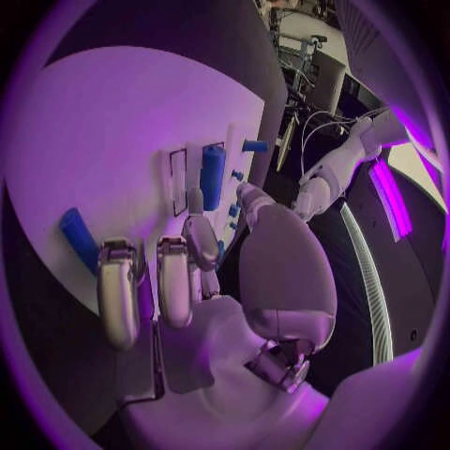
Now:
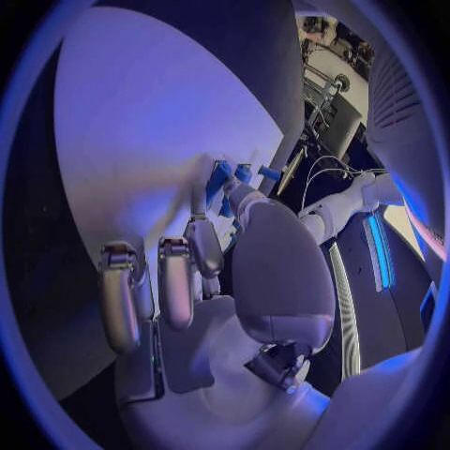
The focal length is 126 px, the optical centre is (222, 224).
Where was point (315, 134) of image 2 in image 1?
[302, 97]
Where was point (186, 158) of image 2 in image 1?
[141, 157]
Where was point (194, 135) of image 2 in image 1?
[143, 129]
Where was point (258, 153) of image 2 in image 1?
[235, 125]
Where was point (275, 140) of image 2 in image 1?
[255, 109]
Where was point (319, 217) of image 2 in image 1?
[322, 180]
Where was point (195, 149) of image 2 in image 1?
[149, 143]
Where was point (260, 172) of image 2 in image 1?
[245, 147]
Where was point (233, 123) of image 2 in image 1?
[191, 100]
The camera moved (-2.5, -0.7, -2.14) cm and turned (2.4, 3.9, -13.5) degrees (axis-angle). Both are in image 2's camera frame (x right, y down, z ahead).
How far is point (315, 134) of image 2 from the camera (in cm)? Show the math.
Match in image 1: (302, 97)
Lens distortion: too large to triangulate
Depth by eye ≈ 59.3 cm
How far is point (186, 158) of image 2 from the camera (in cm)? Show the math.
Match in image 1: (141, 157)
Lens distortion: too large to triangulate
Depth by eye ≈ 9.9 cm
